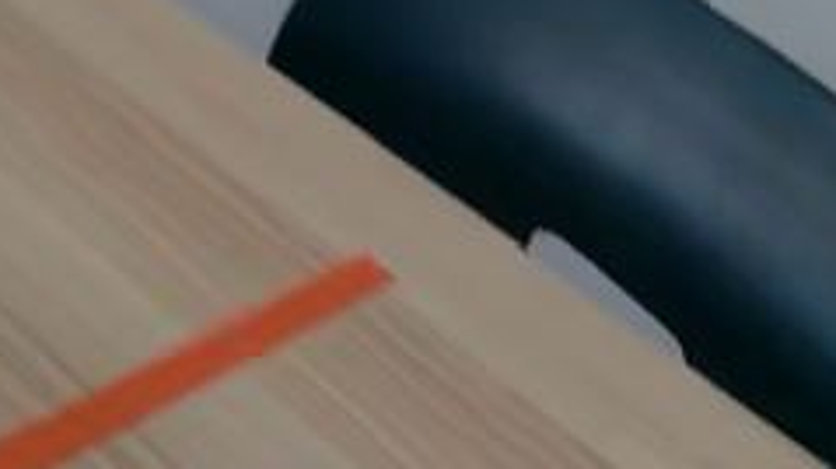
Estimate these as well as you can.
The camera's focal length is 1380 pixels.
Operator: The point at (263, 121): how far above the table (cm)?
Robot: Its height is 0.0 centimetres.
